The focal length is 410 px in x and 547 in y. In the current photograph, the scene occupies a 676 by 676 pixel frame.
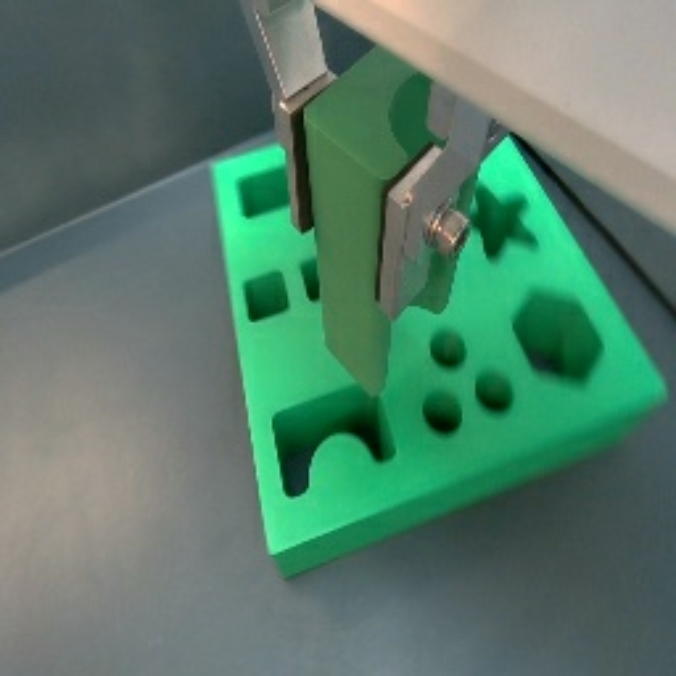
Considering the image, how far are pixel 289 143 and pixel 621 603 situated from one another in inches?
10.13

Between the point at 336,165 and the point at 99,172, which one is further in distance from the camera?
the point at 99,172

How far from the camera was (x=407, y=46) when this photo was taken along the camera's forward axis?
0.262 ft

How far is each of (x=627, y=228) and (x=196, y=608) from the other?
0.37 m

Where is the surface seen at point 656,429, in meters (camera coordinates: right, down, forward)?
(0.216, 0.046, 0.271)

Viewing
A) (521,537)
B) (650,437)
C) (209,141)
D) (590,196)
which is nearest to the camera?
(521,537)

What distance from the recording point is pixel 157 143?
0.38 m

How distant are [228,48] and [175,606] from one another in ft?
1.08

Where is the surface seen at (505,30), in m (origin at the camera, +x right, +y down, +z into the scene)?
(0.029, -0.038, 0.066)

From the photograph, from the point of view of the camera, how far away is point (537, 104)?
0.218 ft

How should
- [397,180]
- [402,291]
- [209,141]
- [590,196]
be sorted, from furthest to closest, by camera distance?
1. [209,141]
2. [590,196]
3. [402,291]
4. [397,180]

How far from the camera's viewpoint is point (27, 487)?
26.9 cm

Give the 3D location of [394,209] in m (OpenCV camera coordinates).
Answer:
(0.017, -0.026, 0.110)

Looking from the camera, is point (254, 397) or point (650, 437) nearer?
point (254, 397)

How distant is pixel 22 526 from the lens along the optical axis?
0.26 m

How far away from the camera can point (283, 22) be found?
116mm

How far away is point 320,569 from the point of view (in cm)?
24.3

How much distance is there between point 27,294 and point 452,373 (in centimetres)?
34.1

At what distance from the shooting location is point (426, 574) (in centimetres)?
24.0

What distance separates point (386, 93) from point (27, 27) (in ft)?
1.02

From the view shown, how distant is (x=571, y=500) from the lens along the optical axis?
25.4 cm

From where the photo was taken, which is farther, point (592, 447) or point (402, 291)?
point (592, 447)

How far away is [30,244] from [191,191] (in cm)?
14.5
